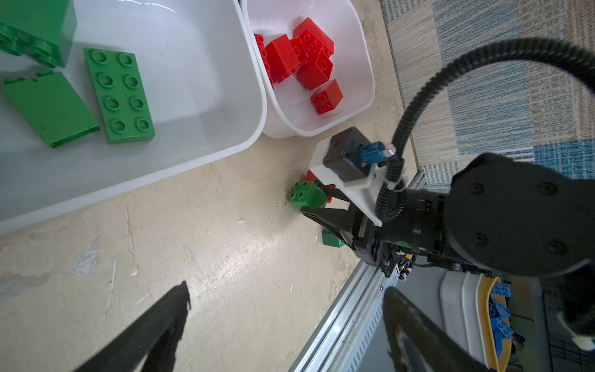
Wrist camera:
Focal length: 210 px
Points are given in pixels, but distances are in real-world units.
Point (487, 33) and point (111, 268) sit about 801 mm from each other.
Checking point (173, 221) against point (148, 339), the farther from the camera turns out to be point (173, 221).
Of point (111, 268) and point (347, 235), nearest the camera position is point (111, 268).
